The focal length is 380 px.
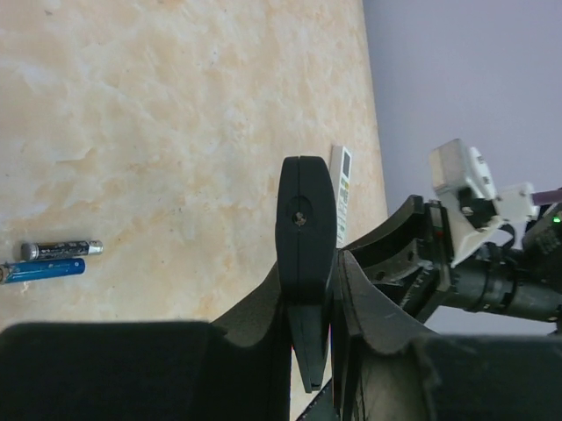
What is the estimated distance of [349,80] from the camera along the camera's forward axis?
26.31 inches

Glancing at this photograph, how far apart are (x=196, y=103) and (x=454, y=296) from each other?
0.887ft

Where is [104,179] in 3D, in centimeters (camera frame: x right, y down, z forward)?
(-11.9, -2.1, 26.9)

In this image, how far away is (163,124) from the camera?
31.5 cm

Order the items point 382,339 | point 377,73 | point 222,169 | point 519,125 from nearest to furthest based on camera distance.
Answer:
point 382,339, point 222,169, point 519,125, point 377,73

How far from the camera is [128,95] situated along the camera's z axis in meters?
0.29

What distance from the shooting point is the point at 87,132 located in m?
0.26

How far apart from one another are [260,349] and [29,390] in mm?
37

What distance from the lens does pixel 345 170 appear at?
57.9cm

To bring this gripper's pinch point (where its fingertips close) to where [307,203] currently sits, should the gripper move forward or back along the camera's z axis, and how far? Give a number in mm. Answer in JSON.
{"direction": "back", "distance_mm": 60}

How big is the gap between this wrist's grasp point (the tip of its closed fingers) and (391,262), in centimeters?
14.6

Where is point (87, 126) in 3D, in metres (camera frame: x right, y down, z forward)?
(-0.127, -0.055, 0.262)

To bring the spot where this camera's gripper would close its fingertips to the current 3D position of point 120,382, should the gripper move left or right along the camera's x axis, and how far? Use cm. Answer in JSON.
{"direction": "left", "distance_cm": 2.8}

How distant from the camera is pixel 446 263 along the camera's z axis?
251 millimetres

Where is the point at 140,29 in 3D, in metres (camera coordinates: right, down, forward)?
(-0.108, -0.141, 0.304)

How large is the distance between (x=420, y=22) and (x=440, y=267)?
70.2 centimetres

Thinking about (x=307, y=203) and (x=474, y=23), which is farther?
(x=474, y=23)

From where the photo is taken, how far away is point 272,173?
44.1cm

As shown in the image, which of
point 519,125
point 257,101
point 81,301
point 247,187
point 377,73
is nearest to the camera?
point 81,301

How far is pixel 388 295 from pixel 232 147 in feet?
0.69

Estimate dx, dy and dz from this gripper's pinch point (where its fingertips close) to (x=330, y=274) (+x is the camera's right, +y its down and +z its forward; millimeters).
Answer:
(-3, -5, -61)

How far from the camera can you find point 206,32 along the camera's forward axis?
0.37 metres

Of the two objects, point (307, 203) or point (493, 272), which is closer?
point (307, 203)

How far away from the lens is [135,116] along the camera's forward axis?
0.963 feet

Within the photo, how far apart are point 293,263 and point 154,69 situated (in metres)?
0.28

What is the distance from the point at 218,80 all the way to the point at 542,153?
2.086ft

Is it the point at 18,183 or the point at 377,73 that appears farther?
the point at 377,73
